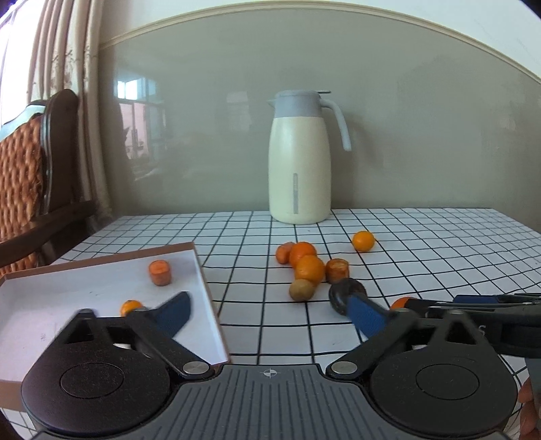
Please report the distance between the lens and the spot at x=98, y=203.
(A) 0.61 meters
(B) 1.27 meters
(A) 0.61 meters
Please report the distance between the lens and the spot at x=341, y=181.
(A) 1.08 meters
(B) 0.35 meters
(C) 0.61 meters
(C) 0.61 meters
Please report the distance between the lens and the spot at x=368, y=34.
(A) 0.81 meters
(B) 0.27 meters
(C) 0.47 meters
(D) 1.40 meters
(C) 0.47 meters
Please report the distance between the lens and the spot at x=209, y=344.
(A) 0.38 meters
(B) 0.21 meters
(C) 0.12 meters
(B) 0.21 meters
Please report the distance between the lens and the spot at x=163, y=210.
(A) 0.66 meters
(B) 1.29 meters
(A) 0.66 meters
